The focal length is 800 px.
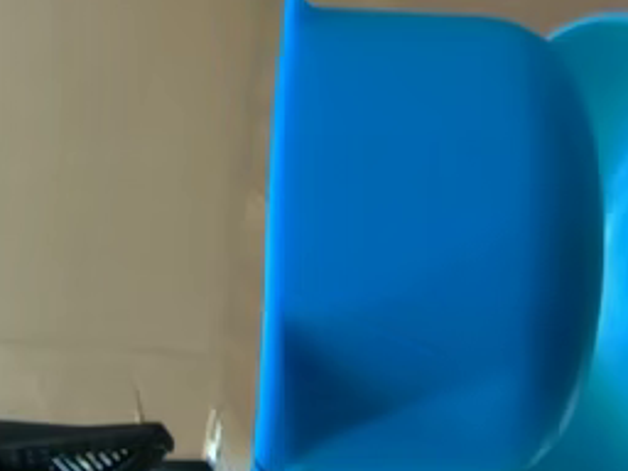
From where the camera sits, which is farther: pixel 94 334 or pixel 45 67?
pixel 94 334

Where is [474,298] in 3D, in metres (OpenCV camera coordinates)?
(0.021, 0.008, 0.106)

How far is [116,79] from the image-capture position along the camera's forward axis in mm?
973

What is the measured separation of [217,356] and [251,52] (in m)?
0.41

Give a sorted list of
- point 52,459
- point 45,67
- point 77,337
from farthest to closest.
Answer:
point 77,337 > point 45,67 > point 52,459

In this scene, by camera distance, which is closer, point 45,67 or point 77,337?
point 45,67

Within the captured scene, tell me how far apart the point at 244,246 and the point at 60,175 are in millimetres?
245

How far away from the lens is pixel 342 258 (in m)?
0.10

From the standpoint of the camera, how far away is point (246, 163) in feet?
3.45

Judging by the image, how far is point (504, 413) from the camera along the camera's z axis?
108 millimetres

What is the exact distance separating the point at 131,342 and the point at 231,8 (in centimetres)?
44.8

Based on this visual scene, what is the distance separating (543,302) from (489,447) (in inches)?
0.84

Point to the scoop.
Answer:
(420,241)

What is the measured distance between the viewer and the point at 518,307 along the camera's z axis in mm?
107

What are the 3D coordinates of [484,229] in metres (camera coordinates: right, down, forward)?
(0.023, -0.001, 0.108)

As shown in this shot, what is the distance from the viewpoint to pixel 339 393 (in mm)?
104

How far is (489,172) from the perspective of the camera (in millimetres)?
111

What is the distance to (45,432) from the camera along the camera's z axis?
1.121 ft
